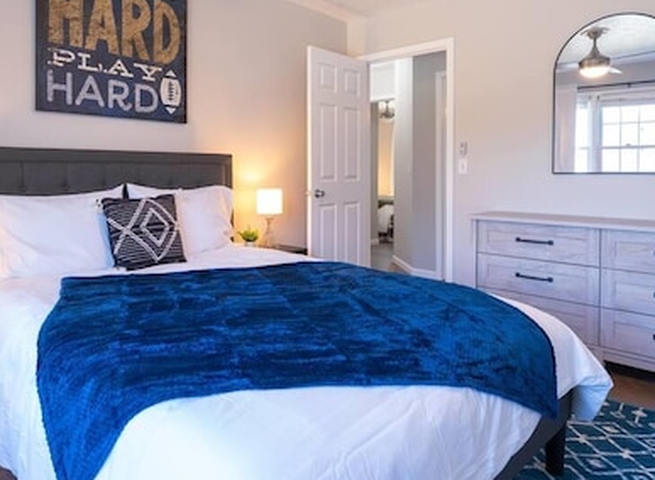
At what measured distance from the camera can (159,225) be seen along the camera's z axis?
2.67m

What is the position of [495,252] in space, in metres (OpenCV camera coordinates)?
(1.10, 0.07, 3.37)

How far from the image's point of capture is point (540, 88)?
3501mm

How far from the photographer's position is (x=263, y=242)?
3905mm

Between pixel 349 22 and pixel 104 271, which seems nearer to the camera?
pixel 104 271

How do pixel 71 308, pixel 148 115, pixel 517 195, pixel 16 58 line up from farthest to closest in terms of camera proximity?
1. pixel 517 195
2. pixel 148 115
3. pixel 16 58
4. pixel 71 308

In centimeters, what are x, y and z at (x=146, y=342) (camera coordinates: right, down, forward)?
(-50, 28, 144)

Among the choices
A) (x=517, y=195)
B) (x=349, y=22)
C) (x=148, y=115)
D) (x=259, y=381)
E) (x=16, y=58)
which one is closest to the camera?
(x=259, y=381)

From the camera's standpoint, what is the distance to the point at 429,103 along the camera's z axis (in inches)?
205

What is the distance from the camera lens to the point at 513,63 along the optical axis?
3.61m

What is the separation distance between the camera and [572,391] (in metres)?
1.95

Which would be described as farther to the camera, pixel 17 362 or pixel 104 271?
pixel 104 271

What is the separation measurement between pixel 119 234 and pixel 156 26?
144cm

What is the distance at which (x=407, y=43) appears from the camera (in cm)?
418

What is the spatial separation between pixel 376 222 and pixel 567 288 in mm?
5266

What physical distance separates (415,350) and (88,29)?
2582mm

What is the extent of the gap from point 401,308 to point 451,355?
0.40 meters

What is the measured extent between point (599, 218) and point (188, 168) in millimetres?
2671

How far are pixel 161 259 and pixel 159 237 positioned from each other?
0.38ft

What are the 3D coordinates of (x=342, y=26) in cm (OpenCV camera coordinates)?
(14, -200, 449)

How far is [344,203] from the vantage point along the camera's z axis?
13.9 feet

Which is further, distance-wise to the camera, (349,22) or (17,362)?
(349,22)

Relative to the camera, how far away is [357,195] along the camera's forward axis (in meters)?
4.38
